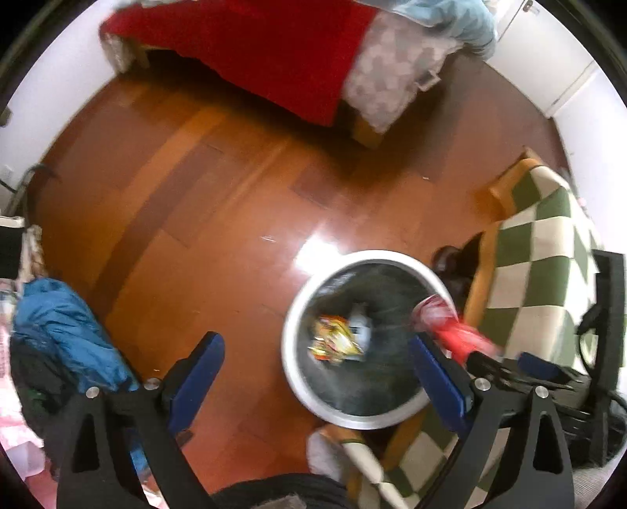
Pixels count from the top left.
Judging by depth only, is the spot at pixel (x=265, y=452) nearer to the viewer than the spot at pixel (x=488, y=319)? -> No
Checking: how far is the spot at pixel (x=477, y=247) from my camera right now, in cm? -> From the look of it, the spot at pixel (x=477, y=247) is 42.6 cm from the camera.
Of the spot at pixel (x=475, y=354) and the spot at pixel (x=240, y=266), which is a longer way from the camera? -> When the spot at pixel (x=475, y=354) and the spot at pixel (x=240, y=266) are compared by camera distance, the farther is the spot at pixel (x=240, y=266).
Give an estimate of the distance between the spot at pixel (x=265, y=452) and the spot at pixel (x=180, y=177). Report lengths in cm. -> Between the spot at pixel (x=265, y=452) and the spot at pixel (x=180, y=177), the distance is 82.4 cm.
